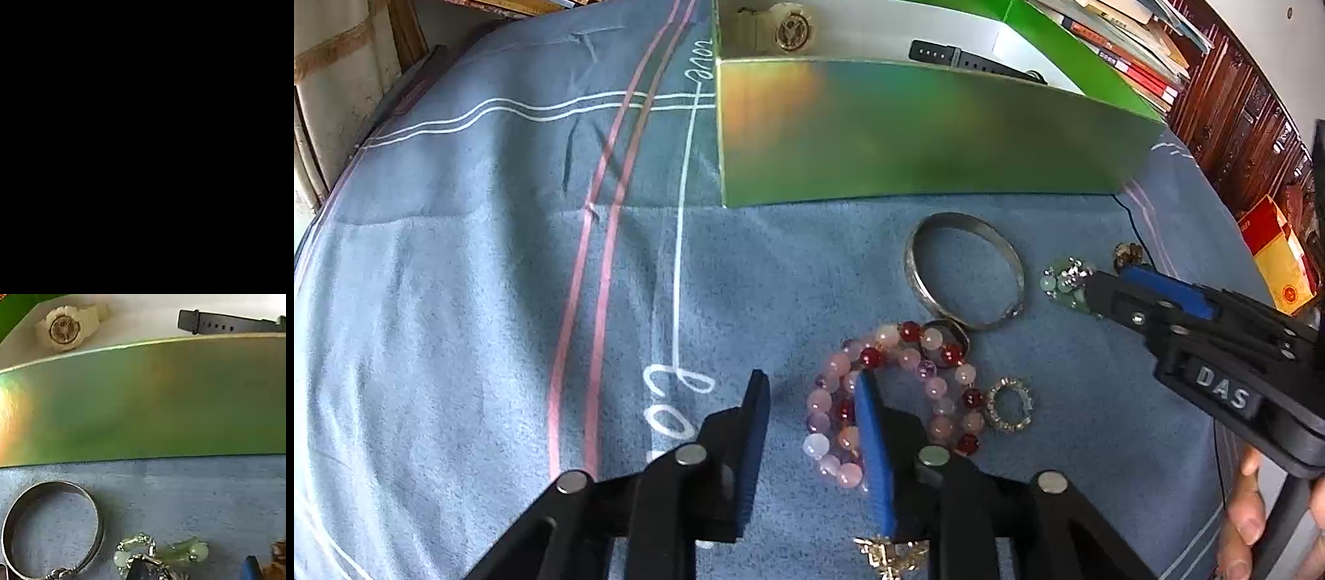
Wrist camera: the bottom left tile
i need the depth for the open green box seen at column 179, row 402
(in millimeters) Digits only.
146
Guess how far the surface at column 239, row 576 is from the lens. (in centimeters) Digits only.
12.4
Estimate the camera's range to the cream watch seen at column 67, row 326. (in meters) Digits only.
0.287
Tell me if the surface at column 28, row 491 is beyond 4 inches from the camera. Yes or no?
yes
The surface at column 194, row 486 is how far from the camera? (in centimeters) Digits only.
16.2
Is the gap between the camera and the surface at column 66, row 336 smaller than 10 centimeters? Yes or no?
no
